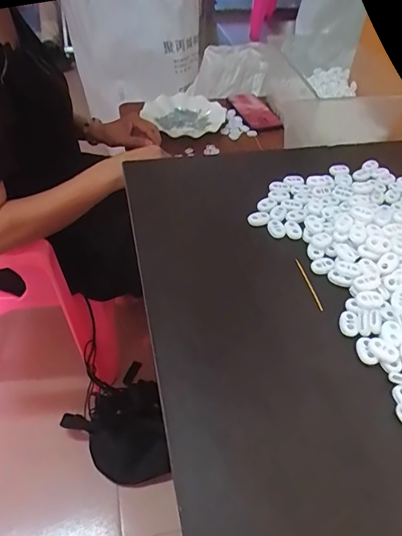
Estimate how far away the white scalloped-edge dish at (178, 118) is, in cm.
95.1
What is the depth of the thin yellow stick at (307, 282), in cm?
37.5
